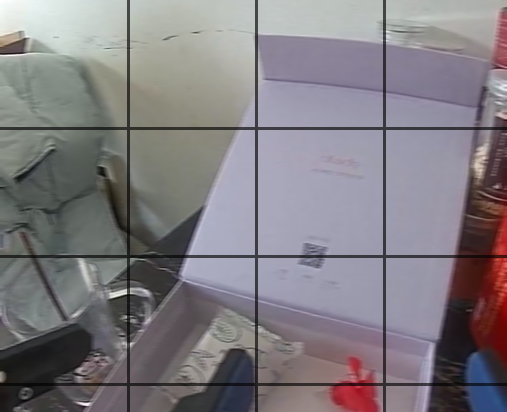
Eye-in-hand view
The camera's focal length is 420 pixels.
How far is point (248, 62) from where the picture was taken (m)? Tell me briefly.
Maybe 0.607 meters.
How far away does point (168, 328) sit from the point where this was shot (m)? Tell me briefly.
About 0.349 meters from the camera.
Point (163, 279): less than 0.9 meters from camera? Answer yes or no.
Yes.
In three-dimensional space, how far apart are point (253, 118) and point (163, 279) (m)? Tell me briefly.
Approximately 0.196 meters.
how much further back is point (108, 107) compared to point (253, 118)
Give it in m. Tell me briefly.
The gap is 0.462 meters.
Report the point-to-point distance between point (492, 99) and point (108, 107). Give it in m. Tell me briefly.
0.795 meters
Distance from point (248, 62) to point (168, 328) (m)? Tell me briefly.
It's about 0.413 meters.
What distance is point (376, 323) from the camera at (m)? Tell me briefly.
0.294 meters.
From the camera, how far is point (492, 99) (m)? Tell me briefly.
Maybe 0.284 meters.
